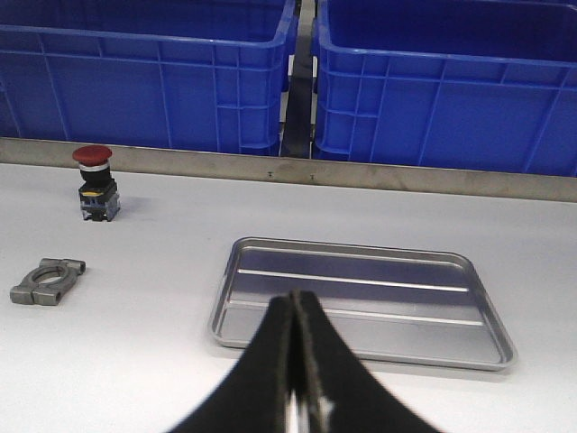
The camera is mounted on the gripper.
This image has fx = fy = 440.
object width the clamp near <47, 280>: 5.2 cm
